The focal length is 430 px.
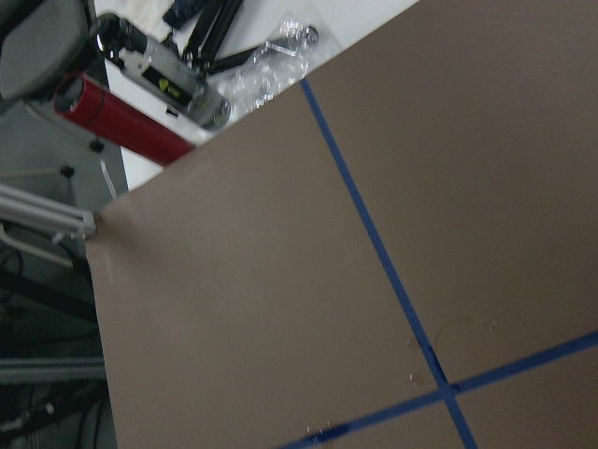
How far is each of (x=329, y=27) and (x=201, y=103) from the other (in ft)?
0.846

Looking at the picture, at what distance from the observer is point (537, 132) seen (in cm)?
44.5

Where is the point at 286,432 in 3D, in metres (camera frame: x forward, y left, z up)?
(0.460, 0.014, -0.218)

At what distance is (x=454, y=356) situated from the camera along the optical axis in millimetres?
410

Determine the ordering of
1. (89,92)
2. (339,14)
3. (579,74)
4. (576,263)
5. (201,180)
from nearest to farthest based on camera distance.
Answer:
(576,263) < (579,74) < (89,92) < (201,180) < (339,14)

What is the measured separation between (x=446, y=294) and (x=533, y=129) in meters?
0.193

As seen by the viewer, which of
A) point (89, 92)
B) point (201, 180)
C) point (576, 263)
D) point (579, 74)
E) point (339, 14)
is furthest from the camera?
point (339, 14)

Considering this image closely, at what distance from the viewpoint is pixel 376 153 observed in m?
0.528

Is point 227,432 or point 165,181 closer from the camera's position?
point 227,432

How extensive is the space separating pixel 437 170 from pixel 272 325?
0.260 metres

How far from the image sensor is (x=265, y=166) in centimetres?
60.4

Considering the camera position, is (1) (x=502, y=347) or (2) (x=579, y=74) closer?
(1) (x=502, y=347)

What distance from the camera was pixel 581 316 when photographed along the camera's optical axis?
1.227 ft

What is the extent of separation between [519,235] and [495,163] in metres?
0.083

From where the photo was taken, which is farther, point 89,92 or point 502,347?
point 89,92

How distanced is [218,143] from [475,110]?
1.201 ft

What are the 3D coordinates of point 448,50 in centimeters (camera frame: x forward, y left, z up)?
(53.0, -18.1, 21.5)

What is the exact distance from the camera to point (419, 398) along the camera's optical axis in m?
0.411

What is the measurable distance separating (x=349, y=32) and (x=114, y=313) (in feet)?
1.921

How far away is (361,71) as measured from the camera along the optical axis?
0.582 m

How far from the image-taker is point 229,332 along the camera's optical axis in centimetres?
53.7

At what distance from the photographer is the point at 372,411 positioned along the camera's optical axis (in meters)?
0.428

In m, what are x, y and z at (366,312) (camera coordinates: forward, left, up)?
(0.464, -0.072, -0.092)
